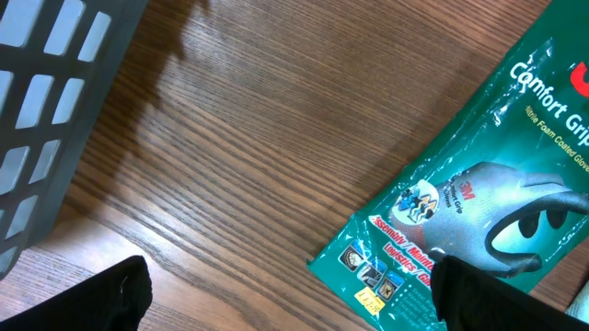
What direction, left or right, puts the gripper in line with the green glove pack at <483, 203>?
right
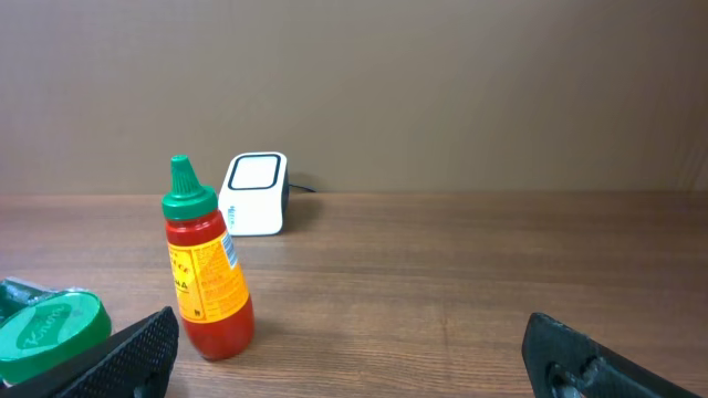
What direction, left or right, puts the gripper in line with the green-capped container at <60, 326>?
left
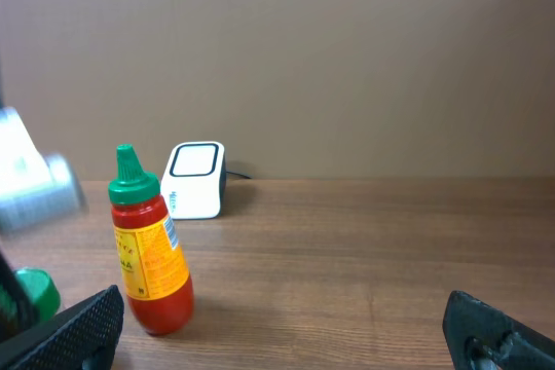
What direction, left or right, puts the gripper in line with the white barcode scanner?
left
